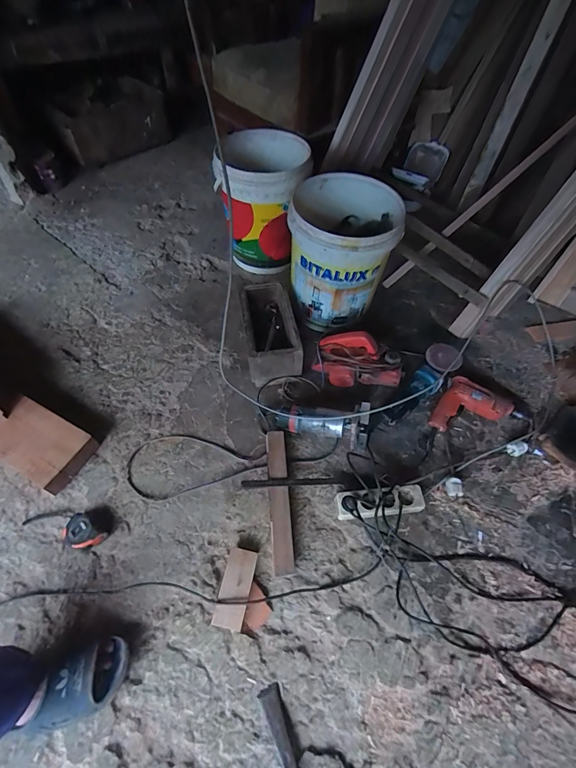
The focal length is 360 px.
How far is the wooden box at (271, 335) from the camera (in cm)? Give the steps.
Opposite edges: (263, 283), (279, 378)
Real size ≈ 28.9 cm
Apparent size = √((279 − 263)² + (378 − 283)²) = 96 px
Depth = focal length × real size ÷ apparent size = 360 × 28.9 ÷ 96 = 108.4 cm
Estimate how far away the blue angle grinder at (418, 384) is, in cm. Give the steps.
Opposite edges: (455, 347), (388, 423)
Real size ≈ 27.3 cm
Apparent size = √((455 − 388)² + (423 − 347)²) = 101 px
Depth = focal length × real size ÷ apparent size = 360 × 27.3 ÷ 101 = 97.3 cm
